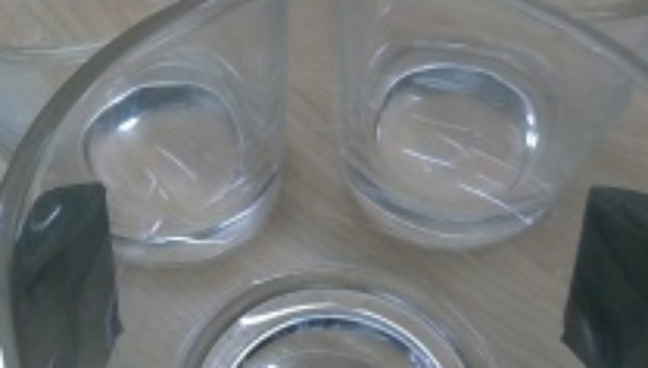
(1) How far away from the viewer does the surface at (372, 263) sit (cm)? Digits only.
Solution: 16.8
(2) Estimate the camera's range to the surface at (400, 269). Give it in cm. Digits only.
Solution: 16.8
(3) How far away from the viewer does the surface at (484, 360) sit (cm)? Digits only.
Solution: 14.8
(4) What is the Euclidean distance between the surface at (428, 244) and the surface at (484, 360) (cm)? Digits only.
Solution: 3.4
